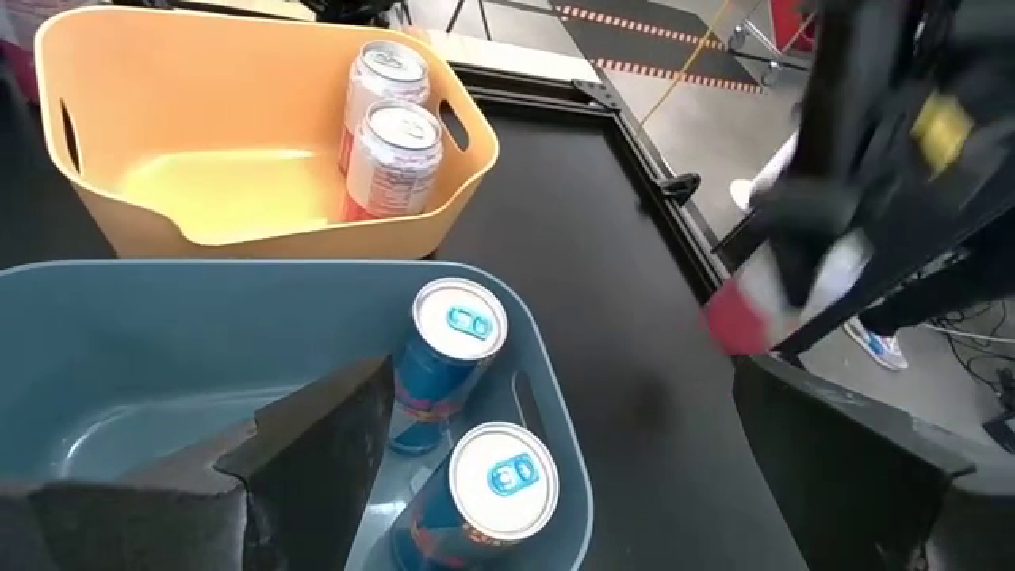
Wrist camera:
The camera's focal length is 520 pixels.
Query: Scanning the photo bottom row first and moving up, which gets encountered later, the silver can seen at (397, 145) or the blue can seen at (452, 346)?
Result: The silver can
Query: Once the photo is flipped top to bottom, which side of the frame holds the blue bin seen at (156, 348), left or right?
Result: Left
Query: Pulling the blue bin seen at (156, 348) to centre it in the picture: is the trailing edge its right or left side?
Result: Left
